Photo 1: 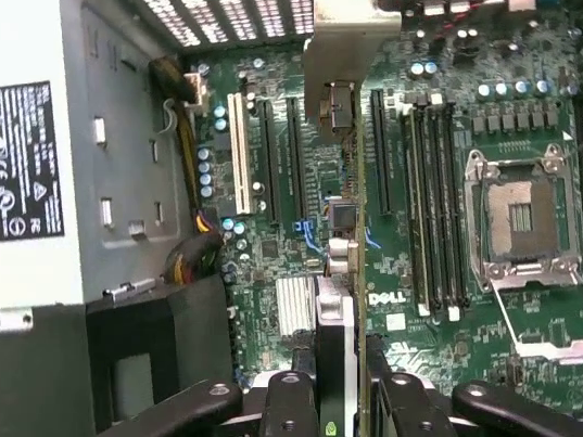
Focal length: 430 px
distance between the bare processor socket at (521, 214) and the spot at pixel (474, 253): 44 mm
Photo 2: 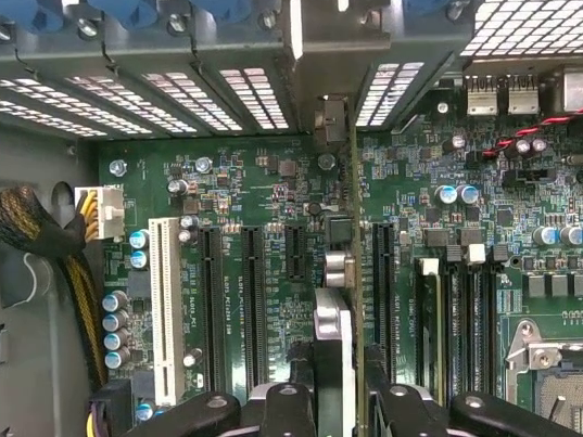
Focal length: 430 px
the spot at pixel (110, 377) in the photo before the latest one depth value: 185 mm
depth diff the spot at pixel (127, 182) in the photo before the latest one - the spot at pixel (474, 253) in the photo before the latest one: -72 mm
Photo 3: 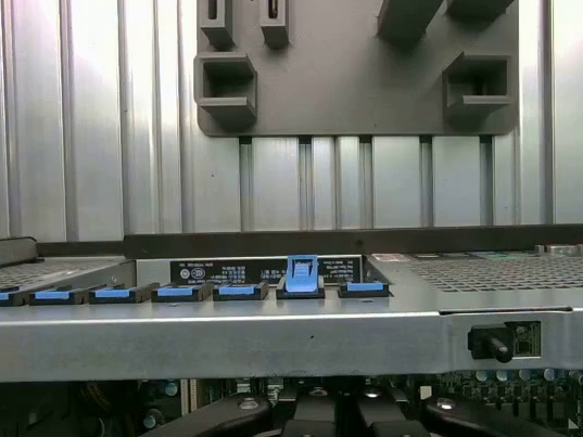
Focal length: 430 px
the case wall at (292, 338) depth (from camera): 115 mm
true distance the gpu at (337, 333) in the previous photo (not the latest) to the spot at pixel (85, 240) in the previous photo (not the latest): 107 mm
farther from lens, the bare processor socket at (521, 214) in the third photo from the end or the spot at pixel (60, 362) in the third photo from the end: The bare processor socket at (521, 214) in the third photo from the end
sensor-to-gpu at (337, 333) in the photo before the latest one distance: 127 mm
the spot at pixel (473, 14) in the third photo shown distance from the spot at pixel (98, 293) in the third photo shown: 274 mm
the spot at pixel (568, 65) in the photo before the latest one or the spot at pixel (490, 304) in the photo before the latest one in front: The spot at pixel (568, 65) in the photo before the latest one
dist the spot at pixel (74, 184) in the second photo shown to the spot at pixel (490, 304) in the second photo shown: 202 mm
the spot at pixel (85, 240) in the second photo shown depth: 170 mm
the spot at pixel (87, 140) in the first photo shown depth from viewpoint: 193 mm
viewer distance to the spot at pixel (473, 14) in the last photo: 272 mm
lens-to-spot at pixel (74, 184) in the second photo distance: 204 mm
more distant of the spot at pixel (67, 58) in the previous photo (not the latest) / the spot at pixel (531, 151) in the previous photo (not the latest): The spot at pixel (531, 151) in the previous photo (not the latest)
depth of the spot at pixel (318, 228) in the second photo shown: 202 mm
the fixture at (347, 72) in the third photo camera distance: 277 mm
